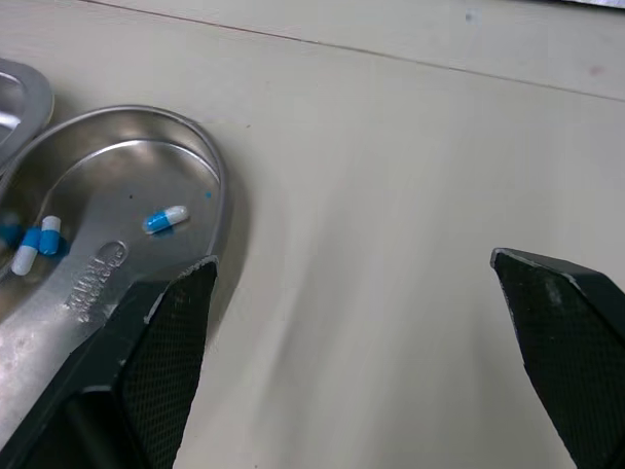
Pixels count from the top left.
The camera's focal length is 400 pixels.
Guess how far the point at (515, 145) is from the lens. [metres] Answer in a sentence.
The camera is 0.209 meters from the point at (515, 145).
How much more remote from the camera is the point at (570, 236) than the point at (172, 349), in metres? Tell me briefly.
Around 0.107 meters deeper.
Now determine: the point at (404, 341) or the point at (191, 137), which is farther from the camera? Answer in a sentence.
The point at (191, 137) is further.
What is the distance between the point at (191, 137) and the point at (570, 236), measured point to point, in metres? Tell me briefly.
Somewhere around 0.184 meters.
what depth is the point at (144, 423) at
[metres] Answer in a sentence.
It's about 0.061 meters away.
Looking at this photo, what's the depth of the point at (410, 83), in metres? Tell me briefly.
Around 0.237 meters.
